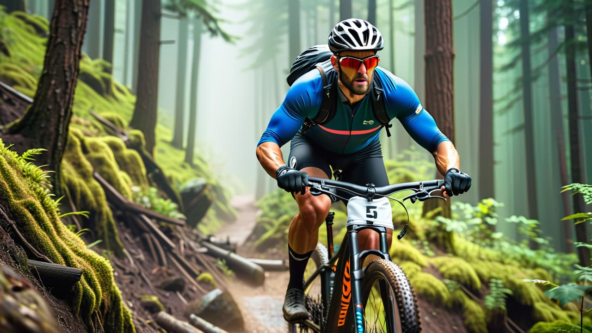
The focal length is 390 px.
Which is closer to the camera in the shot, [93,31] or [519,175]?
[93,31]

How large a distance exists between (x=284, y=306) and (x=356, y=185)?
151 centimetres

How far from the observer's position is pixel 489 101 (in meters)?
13.1

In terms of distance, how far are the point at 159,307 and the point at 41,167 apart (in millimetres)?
2368

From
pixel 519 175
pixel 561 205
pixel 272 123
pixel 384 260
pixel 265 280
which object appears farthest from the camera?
pixel 519 175

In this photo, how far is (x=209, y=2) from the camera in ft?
73.8

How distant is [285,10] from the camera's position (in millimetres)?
25625

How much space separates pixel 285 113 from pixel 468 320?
15.4 ft

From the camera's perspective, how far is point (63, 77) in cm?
481

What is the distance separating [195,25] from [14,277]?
809 inches

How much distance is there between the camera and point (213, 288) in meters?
7.36

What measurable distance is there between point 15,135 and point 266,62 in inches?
994

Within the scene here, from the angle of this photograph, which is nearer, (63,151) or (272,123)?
(272,123)

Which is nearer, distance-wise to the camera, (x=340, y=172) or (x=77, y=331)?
(x=77, y=331)

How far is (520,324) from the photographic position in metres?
6.04

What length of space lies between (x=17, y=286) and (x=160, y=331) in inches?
165

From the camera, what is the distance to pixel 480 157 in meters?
12.6

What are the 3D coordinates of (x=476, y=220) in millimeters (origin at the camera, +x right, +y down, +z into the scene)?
(3087, 929, 6707)

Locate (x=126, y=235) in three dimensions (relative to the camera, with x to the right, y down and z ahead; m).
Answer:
(-3.02, 1.23, 7.00)

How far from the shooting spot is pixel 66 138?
16.1 feet

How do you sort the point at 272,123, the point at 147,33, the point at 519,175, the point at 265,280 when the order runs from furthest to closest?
the point at 519,175
the point at 147,33
the point at 265,280
the point at 272,123

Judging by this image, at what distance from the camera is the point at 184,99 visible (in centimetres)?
1778

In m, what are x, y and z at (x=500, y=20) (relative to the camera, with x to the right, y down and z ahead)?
(12.04, -8.58, 23.08)
